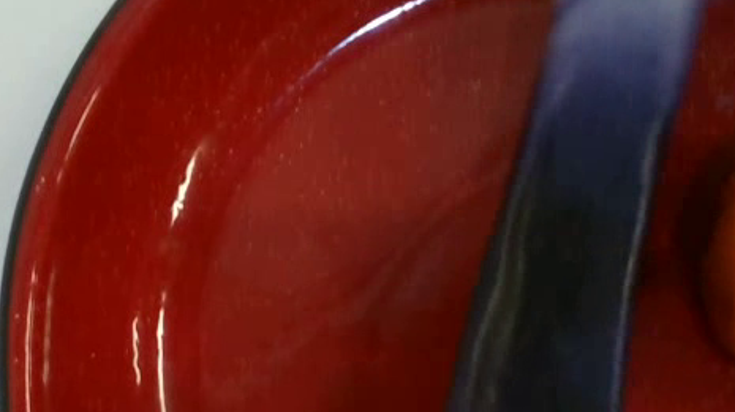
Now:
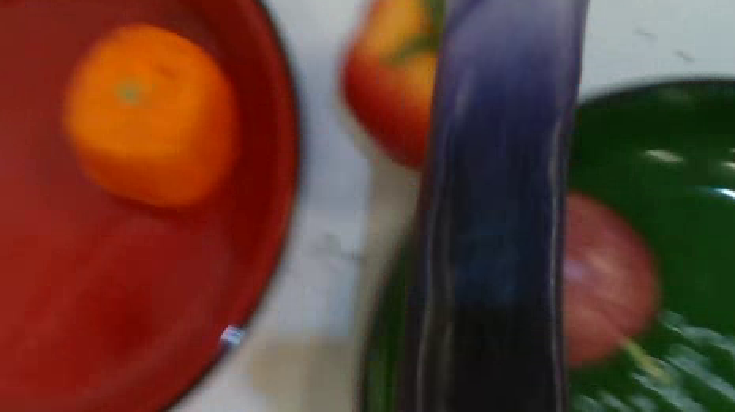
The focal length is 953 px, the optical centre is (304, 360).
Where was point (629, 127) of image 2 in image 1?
out of view
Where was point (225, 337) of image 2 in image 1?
out of view
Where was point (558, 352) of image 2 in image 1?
moved
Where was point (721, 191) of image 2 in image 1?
out of view
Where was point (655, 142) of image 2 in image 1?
out of view
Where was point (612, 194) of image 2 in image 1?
out of view
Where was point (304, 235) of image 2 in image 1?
out of view
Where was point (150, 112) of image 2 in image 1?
out of view
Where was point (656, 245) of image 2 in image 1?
out of view
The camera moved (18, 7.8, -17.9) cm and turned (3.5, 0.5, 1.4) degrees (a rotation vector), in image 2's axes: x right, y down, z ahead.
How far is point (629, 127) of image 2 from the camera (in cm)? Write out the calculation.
Match in image 1: out of view, so can't triangulate
Depth by eye ≈ 36.7 cm
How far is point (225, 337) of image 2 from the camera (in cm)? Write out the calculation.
Match in image 1: out of view, so can't triangulate
Depth by eye ≈ 36.1 cm
